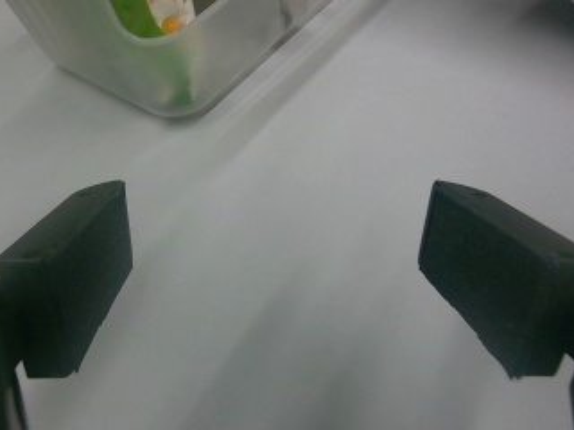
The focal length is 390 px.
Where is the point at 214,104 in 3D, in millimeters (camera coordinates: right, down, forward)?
(-39, -59, 207)

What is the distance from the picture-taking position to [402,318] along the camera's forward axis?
138 mm

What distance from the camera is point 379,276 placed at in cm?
14.7

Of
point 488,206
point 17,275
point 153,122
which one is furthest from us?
point 153,122

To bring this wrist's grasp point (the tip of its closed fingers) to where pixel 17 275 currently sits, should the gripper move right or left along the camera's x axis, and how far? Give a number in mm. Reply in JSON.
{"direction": "left", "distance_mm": 44}

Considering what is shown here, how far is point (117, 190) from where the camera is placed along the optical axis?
95 millimetres

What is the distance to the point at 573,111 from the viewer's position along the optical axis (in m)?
0.190

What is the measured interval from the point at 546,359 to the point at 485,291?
0.015 m

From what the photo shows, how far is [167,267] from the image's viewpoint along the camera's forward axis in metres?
0.152

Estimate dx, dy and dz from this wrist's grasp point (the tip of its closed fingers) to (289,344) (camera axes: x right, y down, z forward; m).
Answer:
(0.006, 0.049, 0.026)

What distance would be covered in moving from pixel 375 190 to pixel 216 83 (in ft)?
0.311

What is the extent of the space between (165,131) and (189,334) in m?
0.109

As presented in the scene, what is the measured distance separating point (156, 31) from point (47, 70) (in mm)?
113

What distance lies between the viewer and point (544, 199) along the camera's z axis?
163 mm

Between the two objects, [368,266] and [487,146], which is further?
[487,146]

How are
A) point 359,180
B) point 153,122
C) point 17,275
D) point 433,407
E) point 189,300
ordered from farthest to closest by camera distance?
point 153,122 → point 359,180 → point 189,300 → point 433,407 → point 17,275

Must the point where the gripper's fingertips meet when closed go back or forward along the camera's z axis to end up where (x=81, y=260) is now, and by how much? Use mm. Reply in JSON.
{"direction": "back", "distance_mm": 31}

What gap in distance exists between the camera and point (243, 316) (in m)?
0.140

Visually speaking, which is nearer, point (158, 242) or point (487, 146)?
point (158, 242)

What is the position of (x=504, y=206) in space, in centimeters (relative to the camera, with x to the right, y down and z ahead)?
(4.7, -0.2, 8.9)

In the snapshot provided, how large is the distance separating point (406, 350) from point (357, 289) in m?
0.026

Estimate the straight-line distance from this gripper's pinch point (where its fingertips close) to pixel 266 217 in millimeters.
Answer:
57

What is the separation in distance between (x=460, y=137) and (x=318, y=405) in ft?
0.436

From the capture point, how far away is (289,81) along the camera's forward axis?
0.215m

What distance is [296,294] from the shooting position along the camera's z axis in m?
0.144

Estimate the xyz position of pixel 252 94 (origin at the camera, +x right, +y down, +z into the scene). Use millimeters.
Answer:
(-19, -66, 211)
